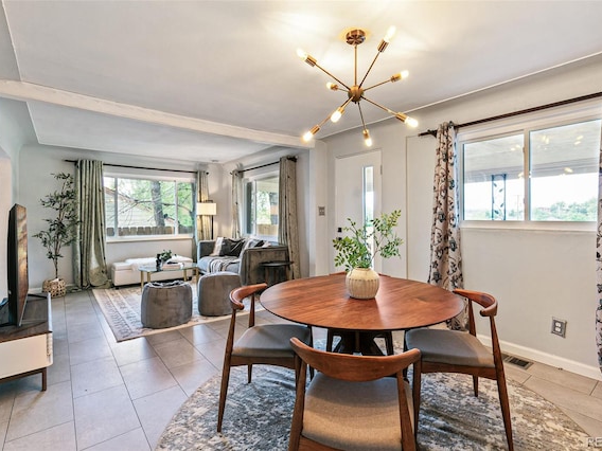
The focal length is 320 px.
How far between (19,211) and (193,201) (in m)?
4.81

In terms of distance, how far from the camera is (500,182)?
2.91 metres

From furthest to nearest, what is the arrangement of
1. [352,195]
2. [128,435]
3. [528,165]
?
[352,195] > [528,165] > [128,435]

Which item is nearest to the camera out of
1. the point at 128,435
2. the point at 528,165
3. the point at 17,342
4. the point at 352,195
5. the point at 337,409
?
the point at 337,409

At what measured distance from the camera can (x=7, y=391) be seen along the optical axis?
7.62 feet

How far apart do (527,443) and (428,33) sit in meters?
2.44

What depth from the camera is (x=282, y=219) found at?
533cm

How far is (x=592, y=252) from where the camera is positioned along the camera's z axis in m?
2.33

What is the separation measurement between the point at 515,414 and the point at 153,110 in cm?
407

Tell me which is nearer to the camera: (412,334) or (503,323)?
(412,334)

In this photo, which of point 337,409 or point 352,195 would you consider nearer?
point 337,409

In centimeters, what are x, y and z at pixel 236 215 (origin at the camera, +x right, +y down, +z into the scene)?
(-138, -22, 693)

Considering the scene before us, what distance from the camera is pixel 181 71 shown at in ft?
8.31

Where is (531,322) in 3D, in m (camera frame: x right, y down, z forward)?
(2.01, 0.85, 2.66)

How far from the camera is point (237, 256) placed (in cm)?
601

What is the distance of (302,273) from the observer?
5.20 meters

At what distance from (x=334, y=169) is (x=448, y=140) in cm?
184

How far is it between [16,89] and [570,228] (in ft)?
15.4

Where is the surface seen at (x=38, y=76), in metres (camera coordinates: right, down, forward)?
(-2.12, -1.21, 2.67)

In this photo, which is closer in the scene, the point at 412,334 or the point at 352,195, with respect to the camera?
the point at 412,334

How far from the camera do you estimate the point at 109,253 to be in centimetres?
612

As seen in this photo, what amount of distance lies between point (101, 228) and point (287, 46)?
522cm

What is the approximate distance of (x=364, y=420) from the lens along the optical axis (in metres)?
1.18
